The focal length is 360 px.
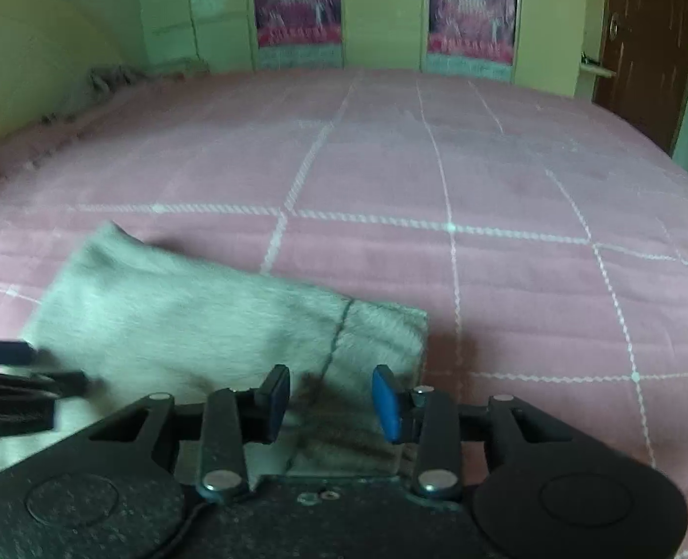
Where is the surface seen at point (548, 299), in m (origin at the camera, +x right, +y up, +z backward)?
(0.166, -0.015, -0.265)

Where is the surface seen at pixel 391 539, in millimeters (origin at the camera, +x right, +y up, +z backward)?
(7, -38, -44)

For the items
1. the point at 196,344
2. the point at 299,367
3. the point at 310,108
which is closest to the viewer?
the point at 299,367

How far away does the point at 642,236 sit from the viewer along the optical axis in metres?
0.326

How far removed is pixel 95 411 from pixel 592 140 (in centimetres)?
82.4

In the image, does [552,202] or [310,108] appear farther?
[310,108]

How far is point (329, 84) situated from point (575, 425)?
0.859 m

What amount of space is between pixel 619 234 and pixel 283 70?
101.9 centimetres

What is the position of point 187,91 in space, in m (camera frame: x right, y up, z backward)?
(-0.442, 0.543, -0.883)

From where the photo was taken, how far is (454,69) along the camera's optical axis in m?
1.370

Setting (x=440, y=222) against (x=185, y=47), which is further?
(x=185, y=47)

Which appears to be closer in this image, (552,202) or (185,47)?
(552,202)

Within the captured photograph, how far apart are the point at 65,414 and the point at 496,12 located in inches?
69.93

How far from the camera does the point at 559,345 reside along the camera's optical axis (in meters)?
0.233

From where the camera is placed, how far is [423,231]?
0.329 m

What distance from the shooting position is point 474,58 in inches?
51.99

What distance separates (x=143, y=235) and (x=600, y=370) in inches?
16.88

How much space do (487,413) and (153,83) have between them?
1.323 metres

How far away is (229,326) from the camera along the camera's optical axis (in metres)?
0.185

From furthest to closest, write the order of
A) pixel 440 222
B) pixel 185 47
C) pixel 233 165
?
pixel 185 47, pixel 233 165, pixel 440 222

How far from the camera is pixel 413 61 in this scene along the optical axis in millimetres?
1378

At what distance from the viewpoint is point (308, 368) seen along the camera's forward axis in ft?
0.488

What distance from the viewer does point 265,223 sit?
0.342 metres
